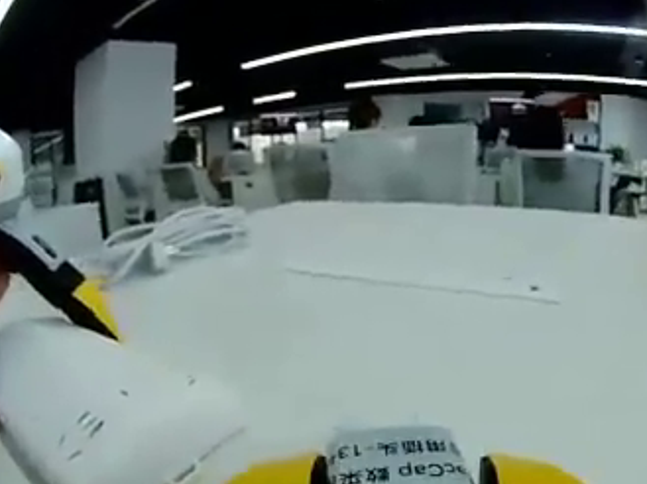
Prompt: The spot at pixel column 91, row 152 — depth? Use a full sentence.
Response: In this image, the depth of the spot at pixel column 91, row 152 is roughly 4.311 m.

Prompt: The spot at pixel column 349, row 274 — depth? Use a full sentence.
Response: In this image, the depth of the spot at pixel column 349, row 274 is roughly 0.413 m.

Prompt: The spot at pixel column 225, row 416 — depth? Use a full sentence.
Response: In this image, the depth of the spot at pixel column 225, row 416 is roughly 0.166 m.

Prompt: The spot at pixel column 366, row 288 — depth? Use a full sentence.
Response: In this image, the depth of the spot at pixel column 366, row 288 is roughly 0.367 m.

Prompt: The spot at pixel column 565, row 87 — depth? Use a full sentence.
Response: In this image, the depth of the spot at pixel column 565, row 87 is roughly 4.286 m.

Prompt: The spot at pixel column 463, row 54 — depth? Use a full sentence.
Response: In this image, the depth of the spot at pixel column 463, row 54 is roughly 4.634 m.

